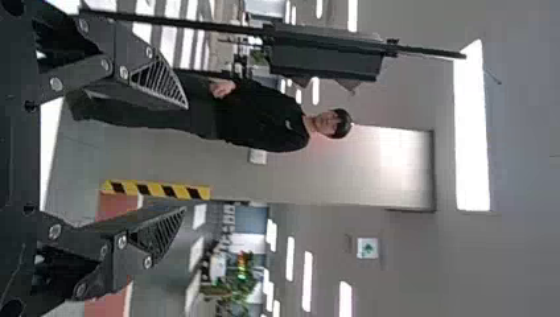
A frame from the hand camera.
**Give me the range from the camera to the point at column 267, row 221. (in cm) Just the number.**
1249.8

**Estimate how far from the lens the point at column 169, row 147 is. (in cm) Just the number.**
219.7

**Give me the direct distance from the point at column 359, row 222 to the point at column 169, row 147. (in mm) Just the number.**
2834

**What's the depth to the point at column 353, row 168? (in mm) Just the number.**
2363

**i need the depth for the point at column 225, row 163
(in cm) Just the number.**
223.8

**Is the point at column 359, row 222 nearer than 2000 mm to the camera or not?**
no

